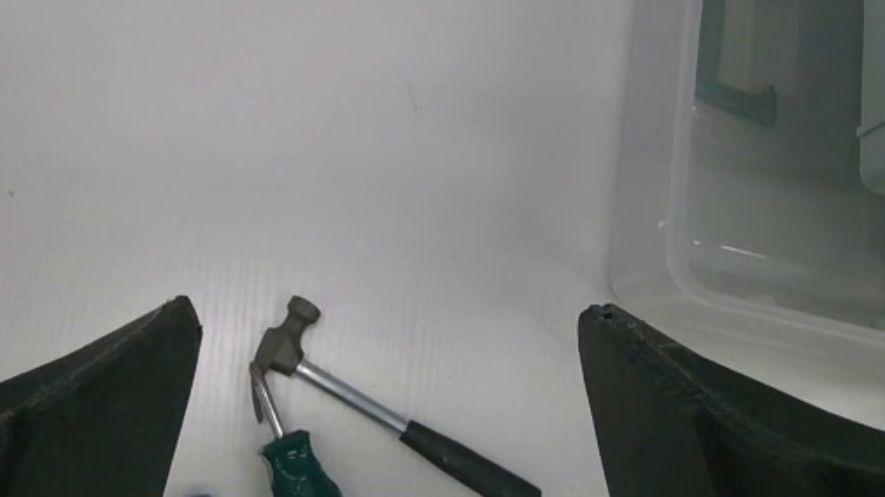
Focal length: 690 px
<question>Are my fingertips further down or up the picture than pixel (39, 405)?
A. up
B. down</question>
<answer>A</answer>
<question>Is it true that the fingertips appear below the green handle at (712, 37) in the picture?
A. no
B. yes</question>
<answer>B</answer>
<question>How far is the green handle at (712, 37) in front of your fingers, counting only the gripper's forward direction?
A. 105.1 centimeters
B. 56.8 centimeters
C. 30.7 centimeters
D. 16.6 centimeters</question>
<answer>C</answer>
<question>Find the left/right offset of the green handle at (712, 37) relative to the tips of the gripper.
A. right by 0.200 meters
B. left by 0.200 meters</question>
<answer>A</answer>
